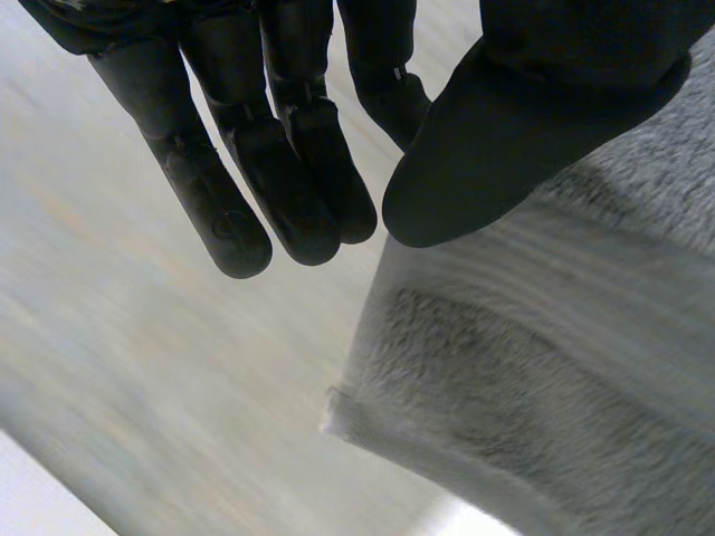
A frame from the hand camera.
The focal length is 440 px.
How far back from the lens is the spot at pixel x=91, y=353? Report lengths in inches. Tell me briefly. Close to 20.6 in.
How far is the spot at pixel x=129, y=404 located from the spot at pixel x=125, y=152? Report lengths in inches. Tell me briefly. Estimated: 12.3 in.
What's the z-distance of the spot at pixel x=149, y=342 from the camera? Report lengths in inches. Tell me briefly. 20.9 in.
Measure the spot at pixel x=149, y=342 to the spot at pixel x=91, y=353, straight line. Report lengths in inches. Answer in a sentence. My estimate is 2.7 in.
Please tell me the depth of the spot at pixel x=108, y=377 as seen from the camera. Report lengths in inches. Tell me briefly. 20.5 in, roughly.
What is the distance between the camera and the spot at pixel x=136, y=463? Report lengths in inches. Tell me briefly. About 20.2 in from the camera.
